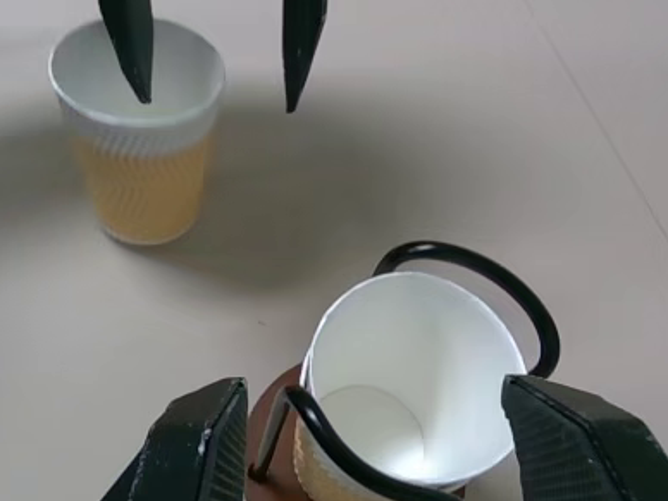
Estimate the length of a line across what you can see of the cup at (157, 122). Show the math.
True size ≈ 6.7 cm
Edge pixels: (74, 150), (219, 102)
Size in pixels = √((219 − 74)² + (150 − 102)²) = 153 px
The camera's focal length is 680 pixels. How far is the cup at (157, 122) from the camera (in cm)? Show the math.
Distance from the camera = focal length × true size ÷ size in pixels = 680 × 6.7 ÷ 153 = 29.8 cm
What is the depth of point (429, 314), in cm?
24.7
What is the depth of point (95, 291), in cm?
33.9
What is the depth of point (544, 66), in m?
0.454
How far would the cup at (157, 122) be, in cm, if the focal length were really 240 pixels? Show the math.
Distance from the camera = focal length × true size ÷ size in pixels = 240 × 6.7 ÷ 153 = 10.5 cm
